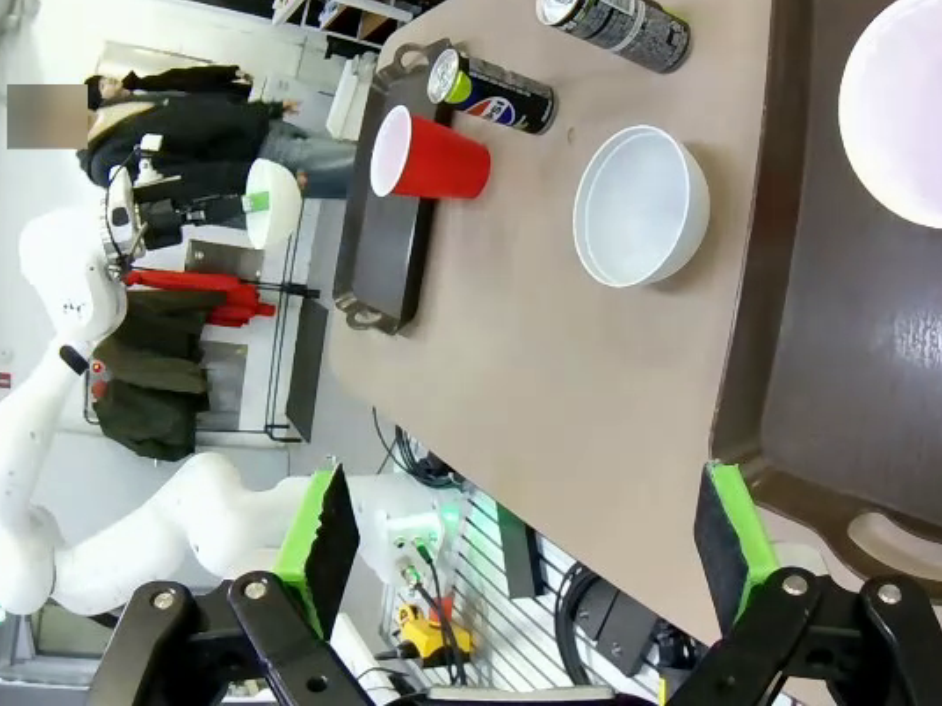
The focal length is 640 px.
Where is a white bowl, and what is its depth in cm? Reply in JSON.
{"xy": [642, 201], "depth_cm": 47.1}
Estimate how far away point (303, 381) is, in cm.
367.4
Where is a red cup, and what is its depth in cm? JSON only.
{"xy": [420, 160], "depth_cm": 61.1}
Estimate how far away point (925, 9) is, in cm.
19.7
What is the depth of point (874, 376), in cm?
30.8
